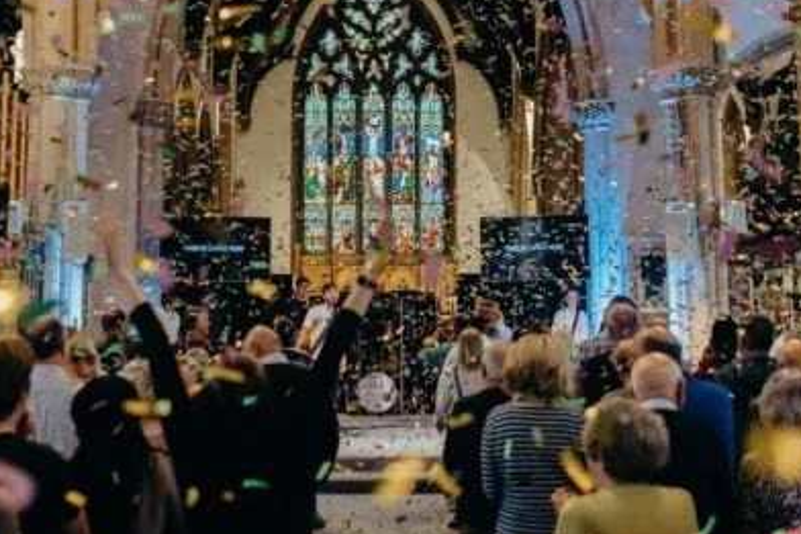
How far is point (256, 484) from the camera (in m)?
2.852
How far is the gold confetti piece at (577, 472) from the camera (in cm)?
339.6
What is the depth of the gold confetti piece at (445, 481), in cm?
461.7
